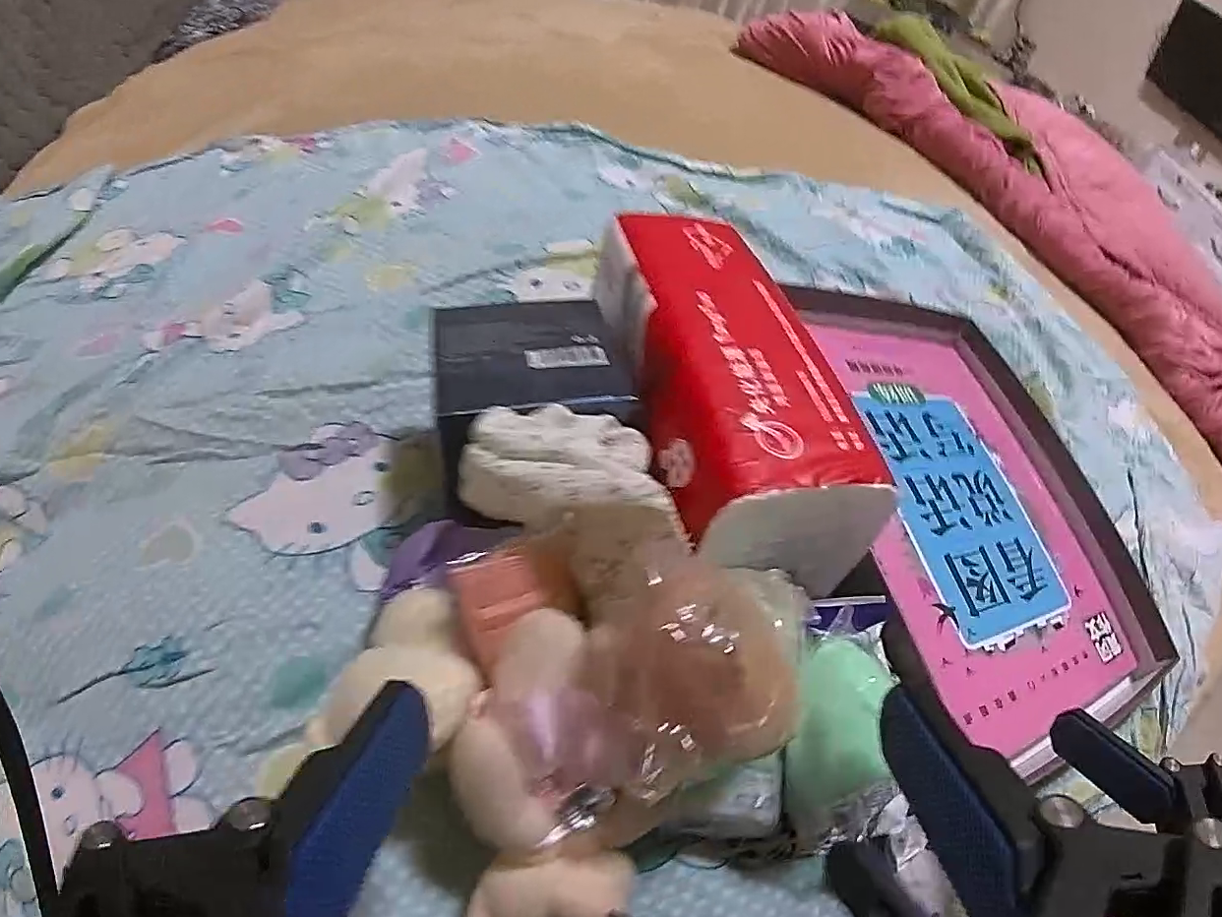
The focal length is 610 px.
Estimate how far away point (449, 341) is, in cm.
22.2
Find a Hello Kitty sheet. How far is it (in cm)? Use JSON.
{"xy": [158, 455], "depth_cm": 21.3}
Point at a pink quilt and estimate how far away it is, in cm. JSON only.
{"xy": [1098, 223], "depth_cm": 68.4}
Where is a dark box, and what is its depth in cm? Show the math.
Position in the image: (524, 356)
Endpoints: (436, 413), (633, 383)
Size in the image = √((633 − 436)² + (413 − 383)²) = 199 px
Physical size ≈ 7.3 cm
Distance = focal length × physical size / size in the image = 610 × 7.3 / 199 = 22.4 cm
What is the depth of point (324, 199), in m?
0.352
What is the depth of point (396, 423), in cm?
27.0
